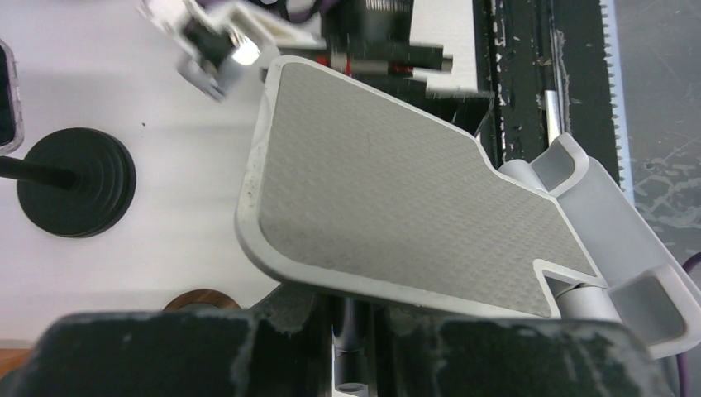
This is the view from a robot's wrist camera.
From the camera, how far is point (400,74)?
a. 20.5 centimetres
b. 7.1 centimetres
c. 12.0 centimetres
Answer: a
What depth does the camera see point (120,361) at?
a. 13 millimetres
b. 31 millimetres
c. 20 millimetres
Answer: b
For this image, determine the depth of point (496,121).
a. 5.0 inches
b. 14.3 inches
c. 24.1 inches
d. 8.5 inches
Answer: b
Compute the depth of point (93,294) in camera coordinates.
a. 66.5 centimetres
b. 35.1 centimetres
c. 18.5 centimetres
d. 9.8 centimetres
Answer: b
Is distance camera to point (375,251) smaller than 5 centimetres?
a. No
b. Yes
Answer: a
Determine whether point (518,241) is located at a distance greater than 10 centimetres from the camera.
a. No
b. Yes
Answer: a
